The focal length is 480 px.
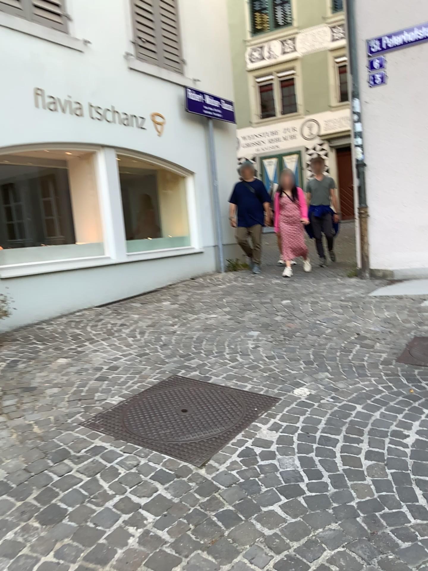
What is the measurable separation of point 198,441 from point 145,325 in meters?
2.30

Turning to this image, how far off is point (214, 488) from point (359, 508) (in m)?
0.57

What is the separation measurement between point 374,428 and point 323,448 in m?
0.33

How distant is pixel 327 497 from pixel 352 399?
0.91 meters

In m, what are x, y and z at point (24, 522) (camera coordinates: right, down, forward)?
(-0.72, 0.93, 1.82)

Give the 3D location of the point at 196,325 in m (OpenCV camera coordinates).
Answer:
(-0.16, 0.43, 4.45)

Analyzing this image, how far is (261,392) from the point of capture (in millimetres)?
2885

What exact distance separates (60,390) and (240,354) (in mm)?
1319

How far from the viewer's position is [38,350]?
390 centimetres

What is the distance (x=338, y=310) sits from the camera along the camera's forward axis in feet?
15.0

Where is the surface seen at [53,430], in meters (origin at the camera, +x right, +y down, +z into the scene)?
(-0.84, 0.80, 2.51)

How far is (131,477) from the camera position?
2.07 meters

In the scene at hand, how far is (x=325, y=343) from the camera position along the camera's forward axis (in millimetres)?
3691

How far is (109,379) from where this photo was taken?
126 inches

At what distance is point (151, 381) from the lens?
3156mm

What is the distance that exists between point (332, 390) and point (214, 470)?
105cm

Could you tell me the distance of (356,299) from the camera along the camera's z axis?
16.2 ft

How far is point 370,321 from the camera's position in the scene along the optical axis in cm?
417
